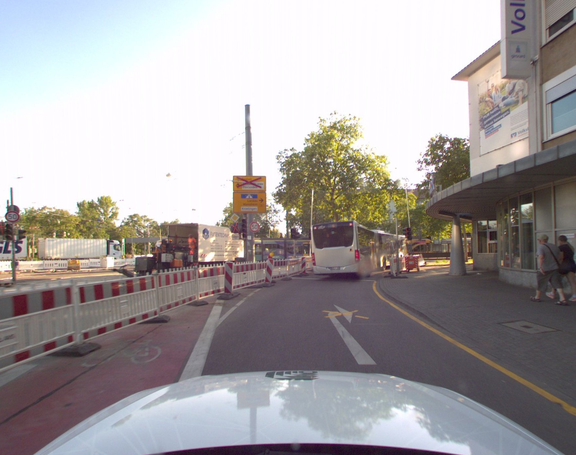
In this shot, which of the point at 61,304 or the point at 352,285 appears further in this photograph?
the point at 352,285

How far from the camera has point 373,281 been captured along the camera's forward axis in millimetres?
16385

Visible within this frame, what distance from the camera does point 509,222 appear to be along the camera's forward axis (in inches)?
432

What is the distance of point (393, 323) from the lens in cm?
667

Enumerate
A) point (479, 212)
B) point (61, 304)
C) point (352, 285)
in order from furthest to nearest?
point (479, 212) > point (352, 285) > point (61, 304)

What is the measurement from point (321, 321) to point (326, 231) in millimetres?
9825

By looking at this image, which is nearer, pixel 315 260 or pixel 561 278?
pixel 561 278

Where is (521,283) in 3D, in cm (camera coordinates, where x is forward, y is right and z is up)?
(1021, 753, -180)

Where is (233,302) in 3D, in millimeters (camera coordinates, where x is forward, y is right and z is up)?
(9496, -1645, -2241)

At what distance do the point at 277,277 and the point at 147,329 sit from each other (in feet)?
33.2

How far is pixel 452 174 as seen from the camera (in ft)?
104

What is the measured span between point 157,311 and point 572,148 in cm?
904

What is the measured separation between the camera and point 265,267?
1445 cm

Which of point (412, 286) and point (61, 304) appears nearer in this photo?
point (61, 304)

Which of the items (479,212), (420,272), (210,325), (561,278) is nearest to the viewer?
(210,325)

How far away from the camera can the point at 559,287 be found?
291 inches

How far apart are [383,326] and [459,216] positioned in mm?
12615

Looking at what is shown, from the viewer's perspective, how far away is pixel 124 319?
19.4 feet

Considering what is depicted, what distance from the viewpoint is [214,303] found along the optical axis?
9.25m

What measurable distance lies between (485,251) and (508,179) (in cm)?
1163

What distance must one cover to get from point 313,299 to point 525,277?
6.71 metres

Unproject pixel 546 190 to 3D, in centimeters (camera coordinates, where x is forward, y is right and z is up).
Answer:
(929, 742, 103)

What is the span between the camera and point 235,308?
8.38 metres
